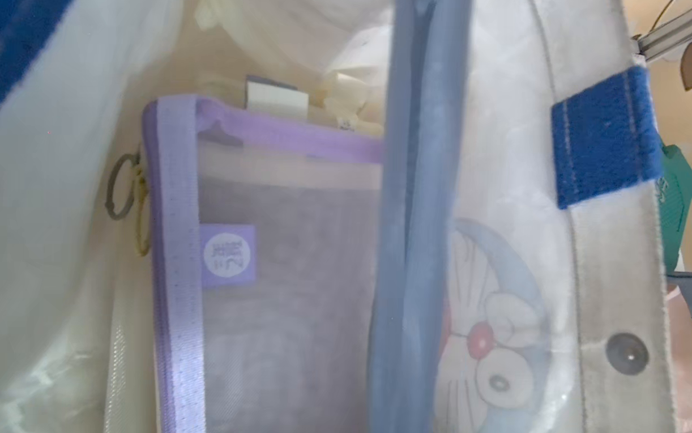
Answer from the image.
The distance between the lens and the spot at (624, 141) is 12.2 centimeters.
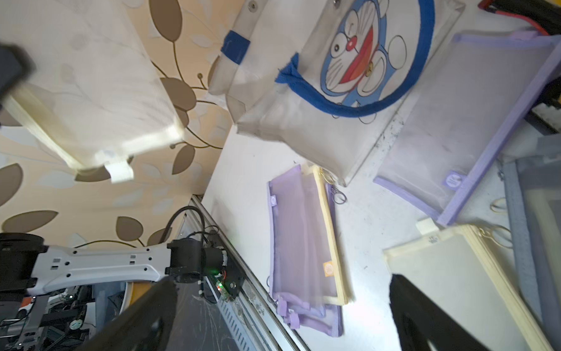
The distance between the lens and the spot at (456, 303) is 25.2 centimeters.
